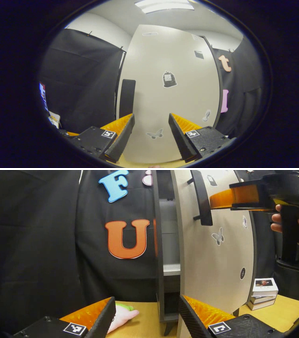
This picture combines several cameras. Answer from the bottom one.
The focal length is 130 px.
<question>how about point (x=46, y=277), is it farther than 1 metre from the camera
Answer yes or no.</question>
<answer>no</answer>
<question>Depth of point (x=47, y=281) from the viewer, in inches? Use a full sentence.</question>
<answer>In camera coordinates, point (x=47, y=281) has a depth of 23.6 inches.</answer>
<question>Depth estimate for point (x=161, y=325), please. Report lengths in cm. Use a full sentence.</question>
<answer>The estimated depth of point (x=161, y=325) from the camera is 53.4 centimetres.</answer>
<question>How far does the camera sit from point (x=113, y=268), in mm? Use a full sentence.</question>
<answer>Seen from the camera, point (x=113, y=268) lies at a depth of 854 millimetres.</answer>
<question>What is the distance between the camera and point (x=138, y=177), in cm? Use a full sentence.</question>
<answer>The camera sees point (x=138, y=177) at a depth of 84.8 centimetres.</answer>
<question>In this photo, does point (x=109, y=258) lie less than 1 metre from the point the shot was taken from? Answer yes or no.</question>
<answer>yes</answer>
